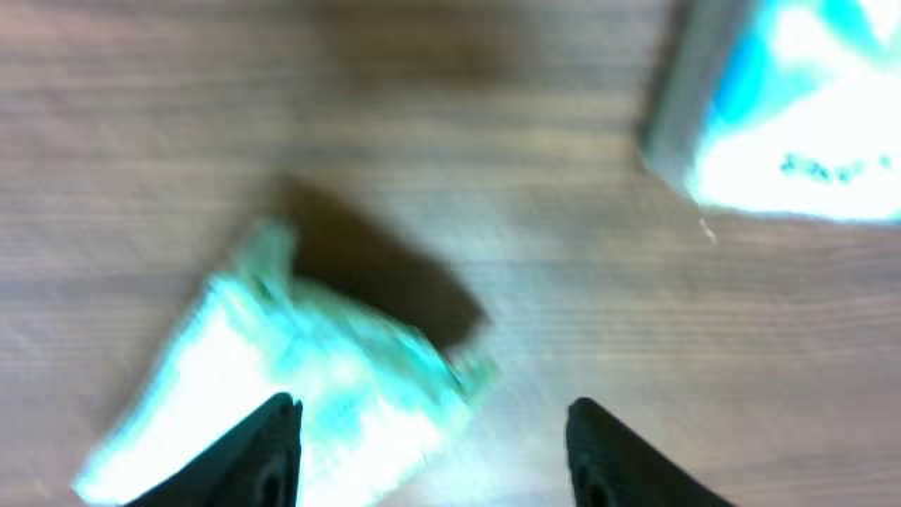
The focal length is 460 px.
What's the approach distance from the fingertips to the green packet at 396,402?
Approx. 18mm.

